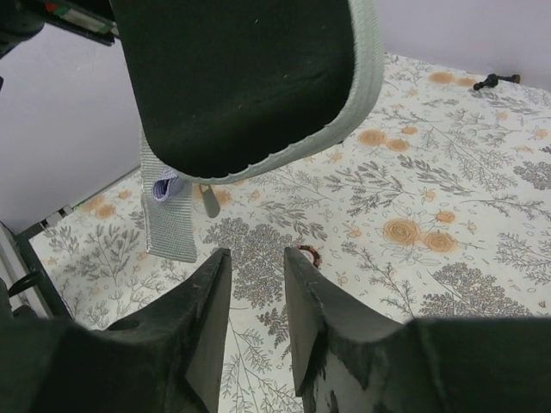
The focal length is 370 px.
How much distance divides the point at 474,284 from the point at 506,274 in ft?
0.11

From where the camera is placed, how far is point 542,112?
54.5cm

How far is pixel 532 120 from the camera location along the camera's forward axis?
53.4 cm

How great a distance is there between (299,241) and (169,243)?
0.30 meters

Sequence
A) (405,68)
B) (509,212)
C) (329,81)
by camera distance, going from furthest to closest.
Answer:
(405,68), (509,212), (329,81)

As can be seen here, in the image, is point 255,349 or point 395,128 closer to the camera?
point 255,349

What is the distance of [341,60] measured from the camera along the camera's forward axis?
103mm

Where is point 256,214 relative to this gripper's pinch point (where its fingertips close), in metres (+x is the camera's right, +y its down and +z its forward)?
(-0.017, -0.009, 0.334)

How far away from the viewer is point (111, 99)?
0.59 meters

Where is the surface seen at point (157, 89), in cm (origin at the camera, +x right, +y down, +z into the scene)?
(-3.8, -3.8, 11.7)

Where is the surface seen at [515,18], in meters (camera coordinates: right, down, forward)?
(0.357, -0.281, 0.570)

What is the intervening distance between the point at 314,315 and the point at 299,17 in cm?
7.9

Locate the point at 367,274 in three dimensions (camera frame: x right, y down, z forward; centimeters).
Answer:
(9.6, 7.2, 39.8)

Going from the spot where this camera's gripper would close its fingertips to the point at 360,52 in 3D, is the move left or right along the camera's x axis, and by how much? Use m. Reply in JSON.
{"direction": "right", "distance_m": 0.032}

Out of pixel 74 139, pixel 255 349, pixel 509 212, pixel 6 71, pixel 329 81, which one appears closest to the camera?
pixel 329 81

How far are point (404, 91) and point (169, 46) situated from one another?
0.59 m

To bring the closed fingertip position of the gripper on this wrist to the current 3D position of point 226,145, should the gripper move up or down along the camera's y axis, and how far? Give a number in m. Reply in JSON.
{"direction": "up", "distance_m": 0.038}

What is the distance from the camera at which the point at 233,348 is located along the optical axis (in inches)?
14.15

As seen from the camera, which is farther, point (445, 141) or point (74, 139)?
point (74, 139)

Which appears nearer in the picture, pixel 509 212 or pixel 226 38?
pixel 226 38

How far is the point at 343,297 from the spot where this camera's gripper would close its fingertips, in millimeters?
60

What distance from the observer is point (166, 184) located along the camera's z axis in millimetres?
148

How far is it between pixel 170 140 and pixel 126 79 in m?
0.56

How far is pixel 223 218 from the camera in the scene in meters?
0.48

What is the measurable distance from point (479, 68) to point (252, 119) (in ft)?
2.23

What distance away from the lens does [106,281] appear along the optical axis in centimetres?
43.9

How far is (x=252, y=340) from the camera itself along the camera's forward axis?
14.32 inches
